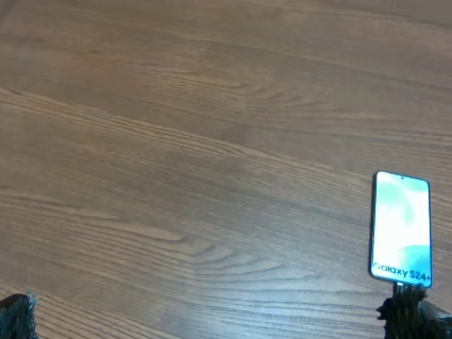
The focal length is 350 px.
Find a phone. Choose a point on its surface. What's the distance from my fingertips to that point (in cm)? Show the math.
Where the fingertips would meet: at (197, 314), depth ≈ 9.5 cm
Phone: at (402, 206), depth ≈ 47.9 cm
Forward = object depth - fingertip depth = 47.9 - 9.5 = 38.4 cm
Right of the fingertips ≈ 28.2 cm
Down from the fingertips ≈ -1.3 cm
Straight-line distance = √(forward² + right² + down²) = √(38.4² + 28.2² + (-1.3)²) = 47.7 cm
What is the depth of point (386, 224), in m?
0.467
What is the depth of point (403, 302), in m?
0.084
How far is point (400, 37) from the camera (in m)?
0.630
